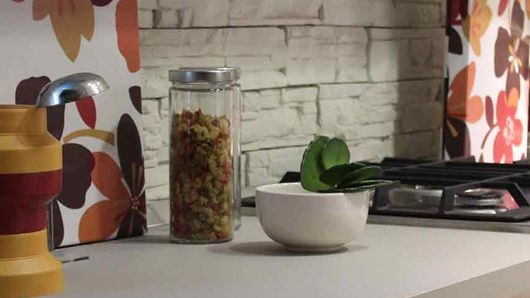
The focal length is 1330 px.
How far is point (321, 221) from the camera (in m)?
1.838
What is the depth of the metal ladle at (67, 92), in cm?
155.1
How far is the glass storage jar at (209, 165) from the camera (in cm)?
195.9
